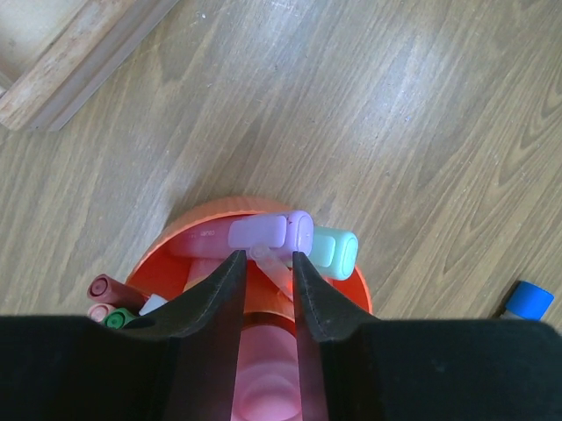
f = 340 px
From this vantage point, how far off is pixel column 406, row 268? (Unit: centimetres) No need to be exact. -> The camera is 31 cm from pixel column 406, row 268.
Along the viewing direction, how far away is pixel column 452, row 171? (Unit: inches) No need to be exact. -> Looks like 11 in.
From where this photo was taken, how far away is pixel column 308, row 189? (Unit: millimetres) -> The depth is 275 mm.
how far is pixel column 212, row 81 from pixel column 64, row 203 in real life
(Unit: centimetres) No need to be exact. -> Around 14 cm, point to point.
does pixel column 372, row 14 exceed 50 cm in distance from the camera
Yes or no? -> No
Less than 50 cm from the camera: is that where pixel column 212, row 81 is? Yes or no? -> Yes
